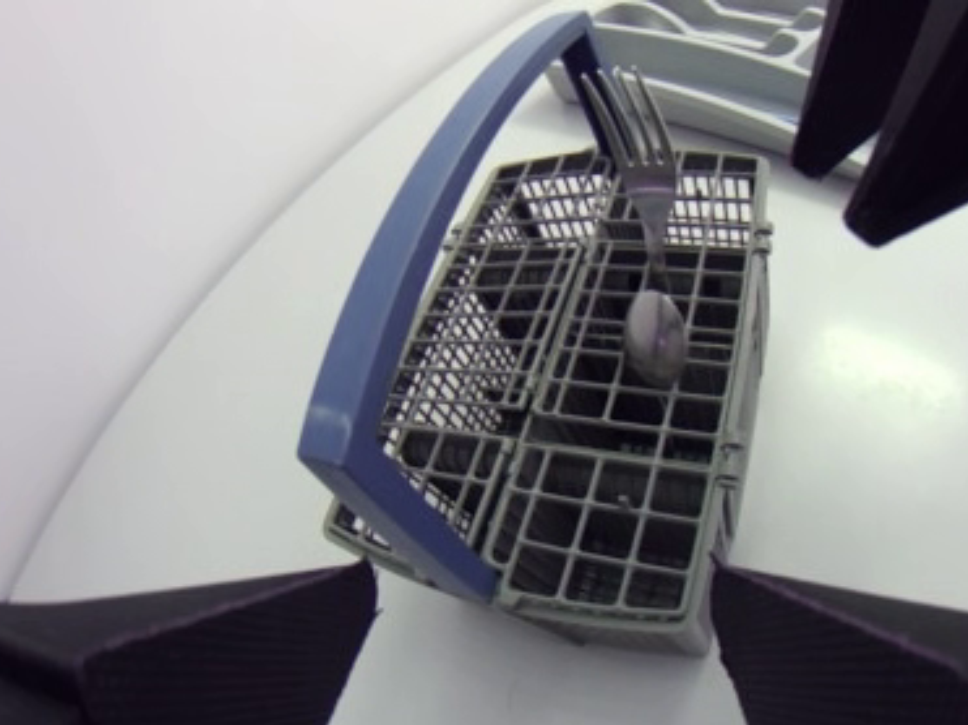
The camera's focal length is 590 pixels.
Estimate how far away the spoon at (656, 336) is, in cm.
21.3
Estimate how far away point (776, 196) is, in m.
0.393
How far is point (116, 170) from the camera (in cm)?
44.2
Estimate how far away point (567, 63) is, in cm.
21.9
